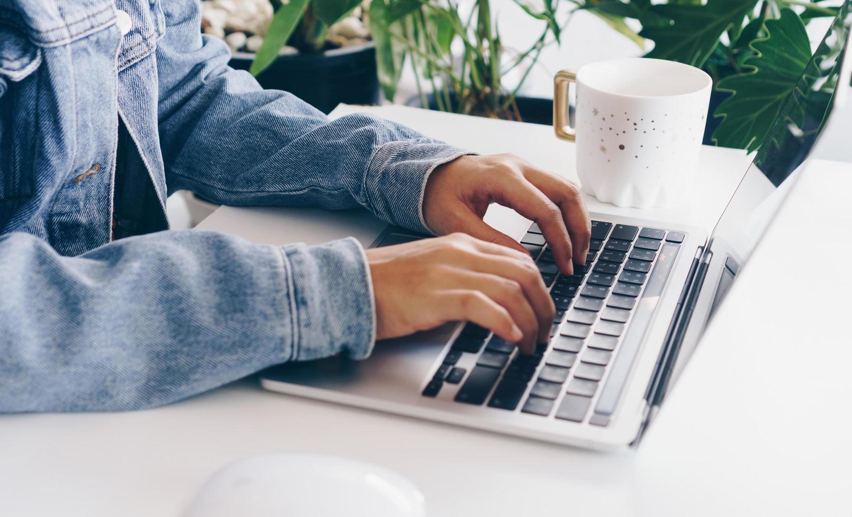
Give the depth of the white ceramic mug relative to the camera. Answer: Maybe 75.9 cm.
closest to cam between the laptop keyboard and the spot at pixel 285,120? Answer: The laptop keyboard is closer to the camera.
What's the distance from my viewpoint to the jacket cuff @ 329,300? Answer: That's 60.3 cm.
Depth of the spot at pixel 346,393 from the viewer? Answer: The camera is 59.8 cm from the spot at pixel 346,393.
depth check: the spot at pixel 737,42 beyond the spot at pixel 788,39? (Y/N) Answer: Y
